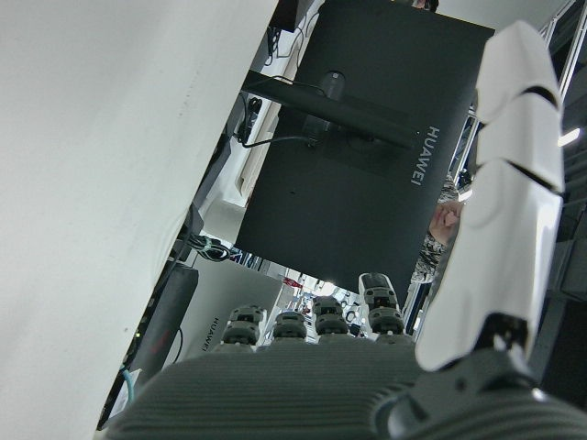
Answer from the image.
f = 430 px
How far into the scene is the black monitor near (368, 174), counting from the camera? 74.3 cm or so.
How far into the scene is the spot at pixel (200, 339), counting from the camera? 88.0 cm or so.
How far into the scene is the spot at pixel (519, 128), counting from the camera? 8.7 cm or so.
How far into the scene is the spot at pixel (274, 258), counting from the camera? 75.4 cm or so.
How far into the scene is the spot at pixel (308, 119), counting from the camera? 76.5 cm or so.
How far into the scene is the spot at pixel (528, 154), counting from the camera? 8.3 cm or so.
